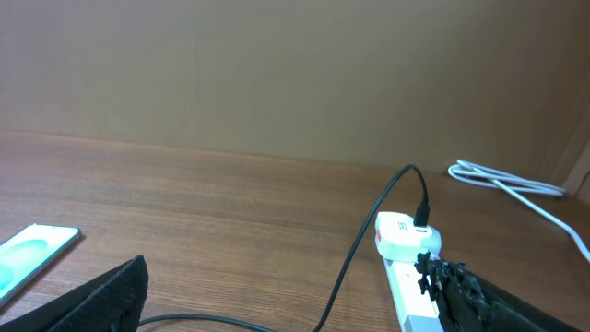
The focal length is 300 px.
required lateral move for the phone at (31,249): left
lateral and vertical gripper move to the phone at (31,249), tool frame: 11.5in to the left, 6.0in down
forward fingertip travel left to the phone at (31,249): 7.4in
